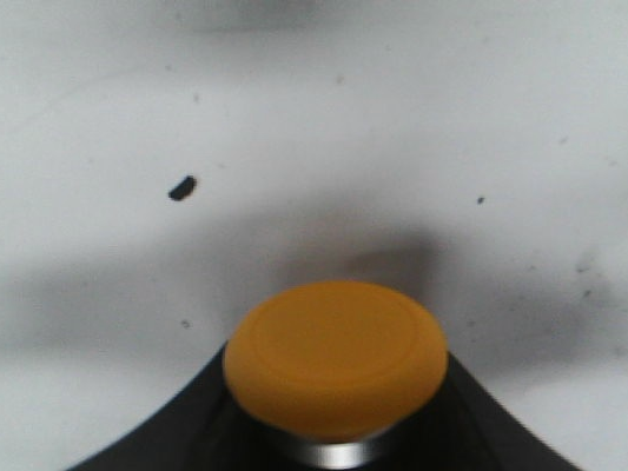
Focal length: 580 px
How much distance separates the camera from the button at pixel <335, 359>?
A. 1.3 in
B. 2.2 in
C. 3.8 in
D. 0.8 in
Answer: C. 3.8 in
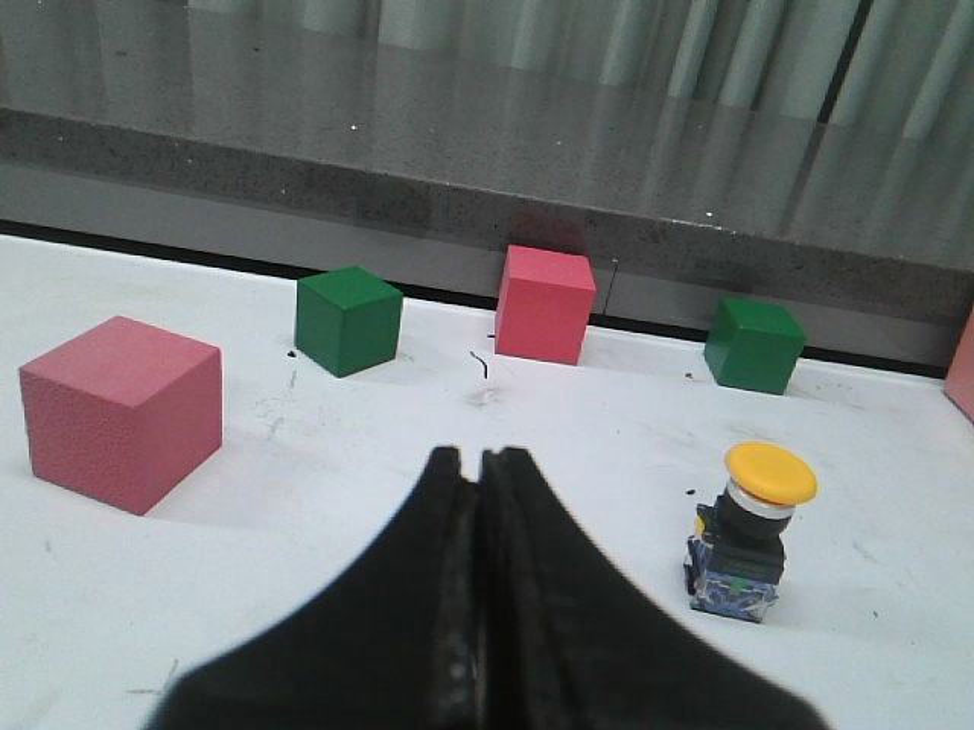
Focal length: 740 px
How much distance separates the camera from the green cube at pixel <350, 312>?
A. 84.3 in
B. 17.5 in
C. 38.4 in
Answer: B. 17.5 in
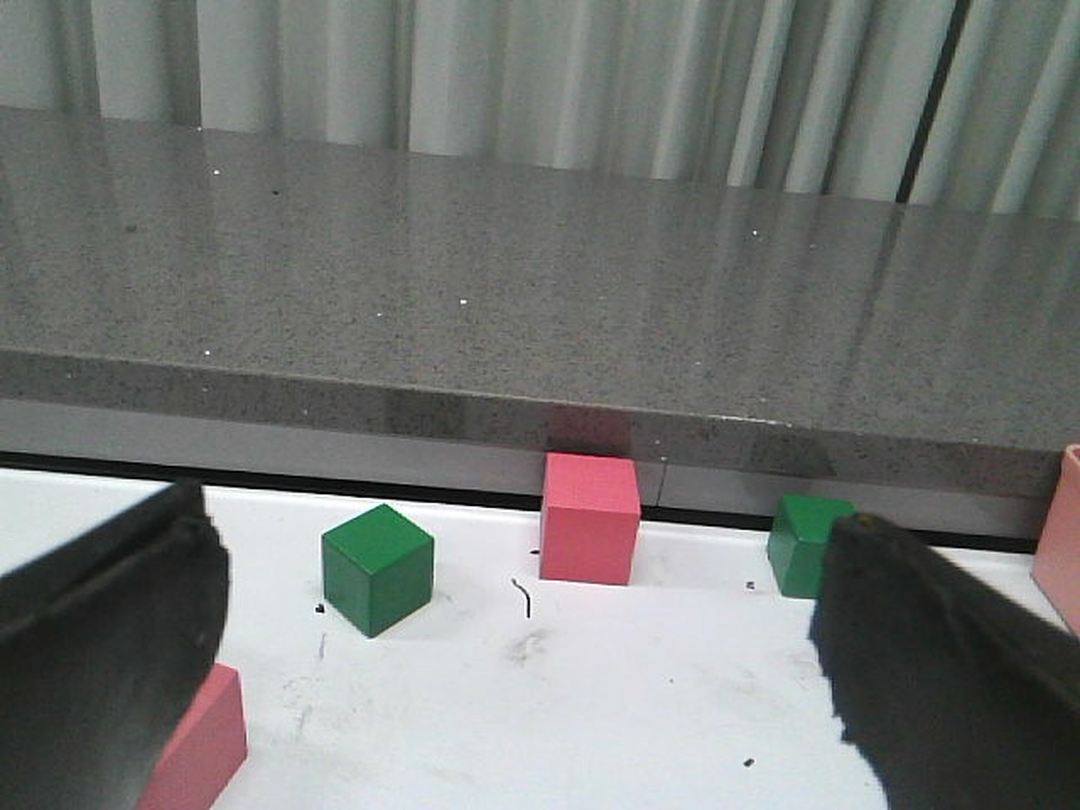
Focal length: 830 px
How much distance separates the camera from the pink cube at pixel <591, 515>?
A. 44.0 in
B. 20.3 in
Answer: B. 20.3 in
